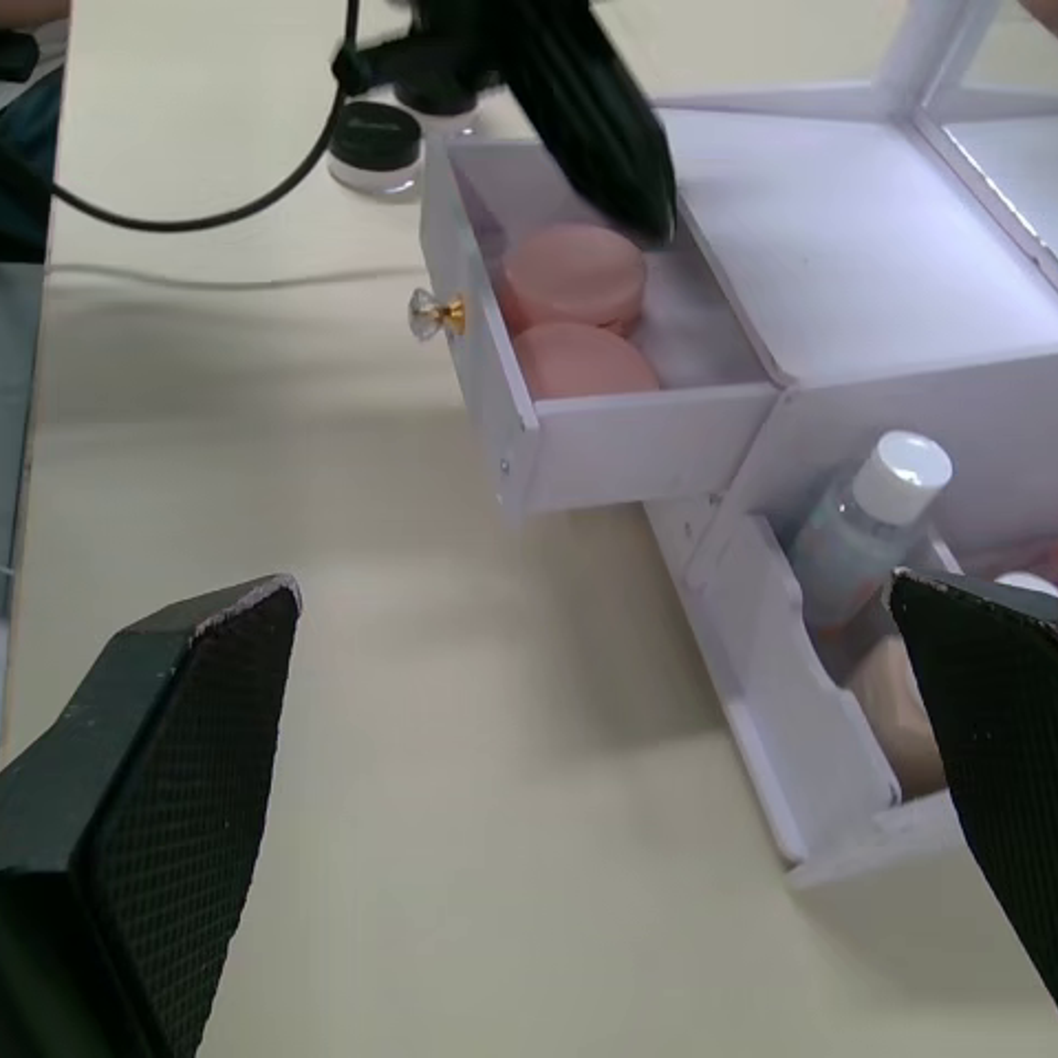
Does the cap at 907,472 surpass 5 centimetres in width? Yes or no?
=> No
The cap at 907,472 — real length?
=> I'd put the cap at 907,472 at 2.9 centimetres.
